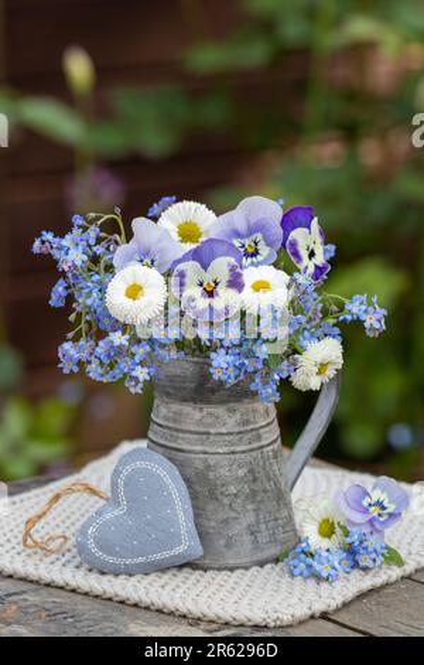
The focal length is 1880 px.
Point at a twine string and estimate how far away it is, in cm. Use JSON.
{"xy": [55, 538], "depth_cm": 105.5}
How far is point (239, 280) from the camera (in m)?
0.98
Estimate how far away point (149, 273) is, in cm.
97.5
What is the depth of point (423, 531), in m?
1.10
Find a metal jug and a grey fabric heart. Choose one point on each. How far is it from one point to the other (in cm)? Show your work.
Metal jug: pixel (232, 461), depth ~ 101.4 cm
Grey fabric heart: pixel (142, 519), depth ~ 101.2 cm
Gap in the image plane ~ 5.8 cm
Depth gap = 101.4 - 101.2 = 0.2 cm
Total distance = sqrt(gap in the image plane**2 + depth gap**2) = sqrt(5.8**2 + 0.2**2) = 5.8 cm
